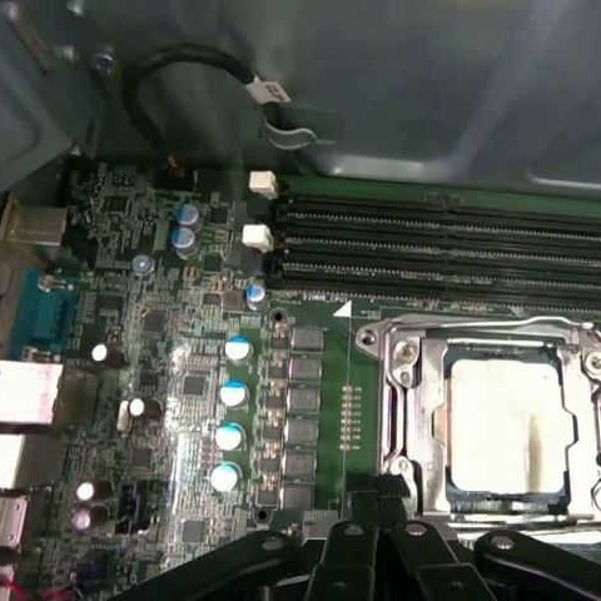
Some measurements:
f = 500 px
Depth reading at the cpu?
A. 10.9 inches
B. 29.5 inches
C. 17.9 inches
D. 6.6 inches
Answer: D
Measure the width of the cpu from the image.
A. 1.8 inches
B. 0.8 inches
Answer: A
